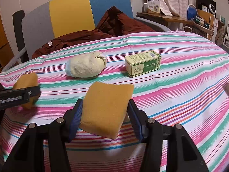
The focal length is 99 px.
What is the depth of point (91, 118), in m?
0.094
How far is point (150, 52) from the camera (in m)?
0.183
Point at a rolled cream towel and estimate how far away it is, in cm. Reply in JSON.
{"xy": [85, 66], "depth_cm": 17.1}
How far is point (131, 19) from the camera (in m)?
0.591
